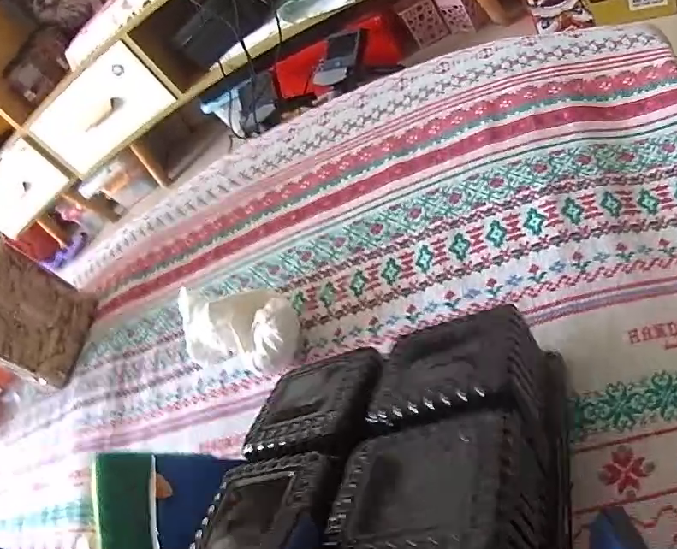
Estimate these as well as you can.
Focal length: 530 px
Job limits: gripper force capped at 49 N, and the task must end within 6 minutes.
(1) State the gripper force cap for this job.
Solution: 49 N
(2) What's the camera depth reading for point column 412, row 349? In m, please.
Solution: 0.168 m
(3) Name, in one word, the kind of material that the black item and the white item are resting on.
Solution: Fabric
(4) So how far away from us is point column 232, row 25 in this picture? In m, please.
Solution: 0.962 m
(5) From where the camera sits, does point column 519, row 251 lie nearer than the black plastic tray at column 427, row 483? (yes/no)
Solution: No
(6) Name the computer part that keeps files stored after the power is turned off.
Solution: The storage drive, such as an SSD
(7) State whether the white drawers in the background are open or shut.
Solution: The white drawers are shut.
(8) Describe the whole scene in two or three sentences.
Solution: A black plastic item with four raised, ridged sections lies on a patterned cloth with red, green and white bands. A crumpled white item is near it, along with a green and blue object and a brown box-like object at the left edge. Behind the cloth is a wooden unit with white drawers and shelves holding assorted items.
